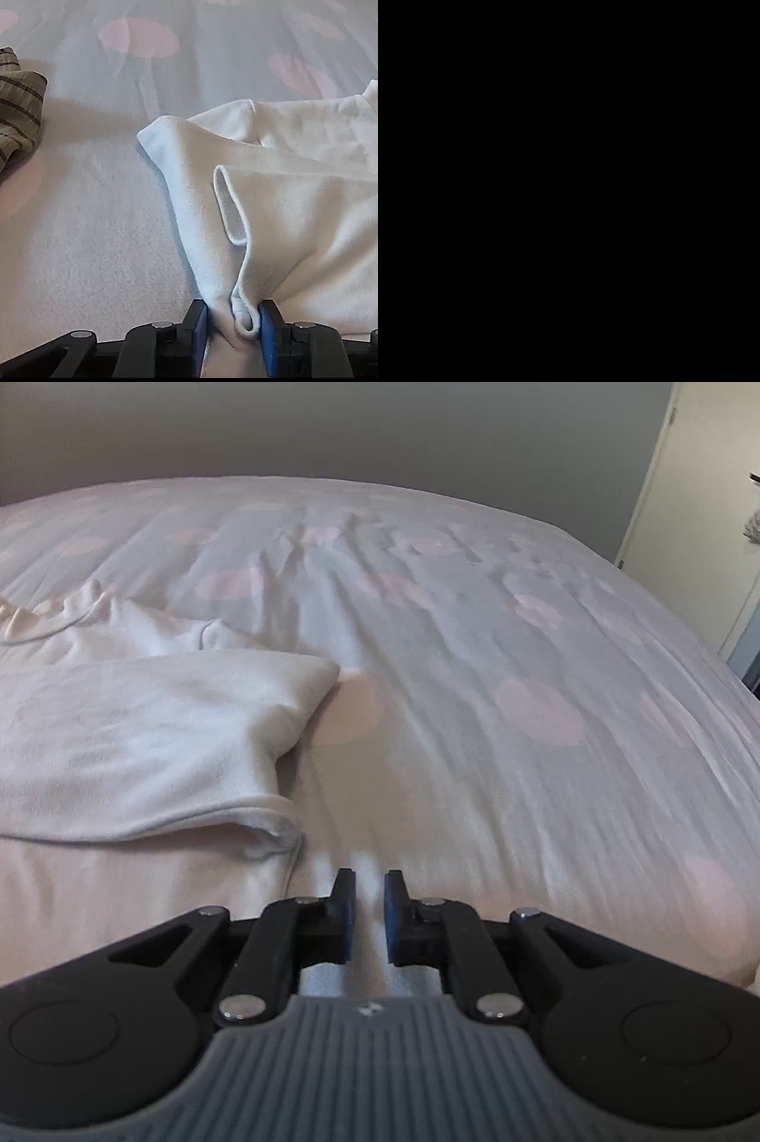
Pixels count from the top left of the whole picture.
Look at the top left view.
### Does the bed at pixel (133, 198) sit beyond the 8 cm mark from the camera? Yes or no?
yes

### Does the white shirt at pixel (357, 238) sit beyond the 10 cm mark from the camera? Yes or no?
yes

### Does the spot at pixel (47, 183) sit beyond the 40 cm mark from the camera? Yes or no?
no

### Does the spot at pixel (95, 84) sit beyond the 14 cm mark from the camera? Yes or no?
yes

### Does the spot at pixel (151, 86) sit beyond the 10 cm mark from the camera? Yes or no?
yes

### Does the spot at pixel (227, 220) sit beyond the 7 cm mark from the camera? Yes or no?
yes

